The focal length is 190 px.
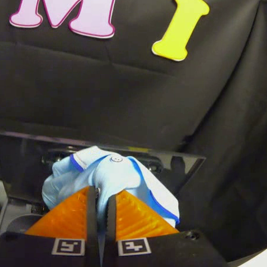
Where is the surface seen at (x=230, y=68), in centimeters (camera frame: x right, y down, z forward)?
(45.7, -31.6, 75.3)

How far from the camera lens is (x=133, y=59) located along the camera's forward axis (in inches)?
24.69

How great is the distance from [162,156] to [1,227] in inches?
14.28

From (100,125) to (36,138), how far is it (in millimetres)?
533

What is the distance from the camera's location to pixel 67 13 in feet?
1.515

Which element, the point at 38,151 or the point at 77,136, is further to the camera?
the point at 77,136

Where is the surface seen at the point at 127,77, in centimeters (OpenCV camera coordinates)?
(-1.9, -23.1, 66.9)

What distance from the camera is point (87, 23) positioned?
0.501 meters

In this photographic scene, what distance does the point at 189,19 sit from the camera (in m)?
0.568

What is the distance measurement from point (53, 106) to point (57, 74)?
146 mm

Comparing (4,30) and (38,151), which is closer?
(38,151)

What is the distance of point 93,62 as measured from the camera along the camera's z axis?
1.963ft

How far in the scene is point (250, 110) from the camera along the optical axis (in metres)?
0.701

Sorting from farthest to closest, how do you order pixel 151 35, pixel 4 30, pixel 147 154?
pixel 151 35, pixel 4 30, pixel 147 154

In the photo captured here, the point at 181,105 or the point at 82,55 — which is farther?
the point at 181,105

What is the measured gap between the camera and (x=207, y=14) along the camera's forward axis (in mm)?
567

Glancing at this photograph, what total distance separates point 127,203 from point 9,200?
14.74 inches

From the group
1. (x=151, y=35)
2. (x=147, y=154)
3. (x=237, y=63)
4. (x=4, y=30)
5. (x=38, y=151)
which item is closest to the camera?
(x=38, y=151)

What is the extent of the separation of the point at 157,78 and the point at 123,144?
14.50 inches

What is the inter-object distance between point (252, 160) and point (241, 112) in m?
0.238

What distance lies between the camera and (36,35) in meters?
0.480

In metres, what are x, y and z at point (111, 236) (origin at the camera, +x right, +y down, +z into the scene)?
(-0.008, 0.060, 0.084)

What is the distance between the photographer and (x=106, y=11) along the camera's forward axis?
48.9 cm
